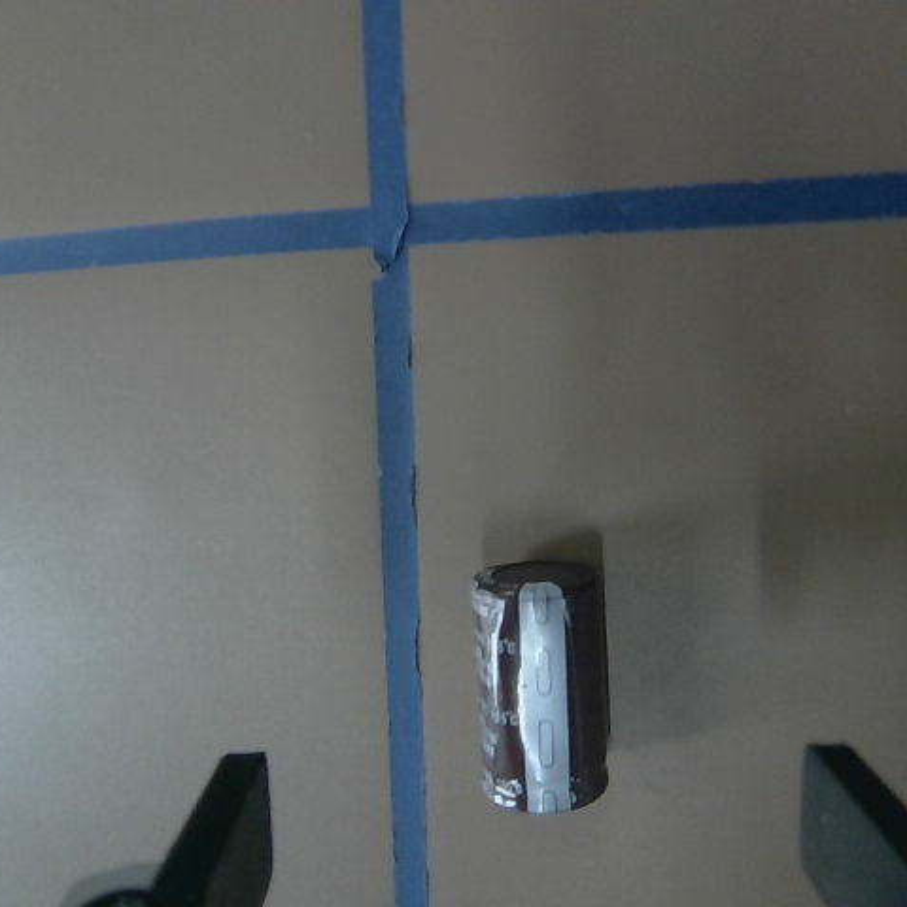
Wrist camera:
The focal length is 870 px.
Still short of the capacitor seen at (545, 690) after the jaws advance 80 mm straight ahead? (Y/N)

N

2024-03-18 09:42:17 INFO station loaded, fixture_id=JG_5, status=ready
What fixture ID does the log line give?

The log line gives the fixture ID as JG_5.

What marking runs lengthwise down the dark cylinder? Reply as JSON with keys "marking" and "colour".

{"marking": "stripe", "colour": "silver"}

What planar nudge makes the fingers point straight at the capacitor seen at (545, 690) in millimeters? Answer in a sentence.

Shift 6 mm to the right and 3 mm up.

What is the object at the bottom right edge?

It is a dark gripper finger.

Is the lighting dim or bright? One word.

Dim

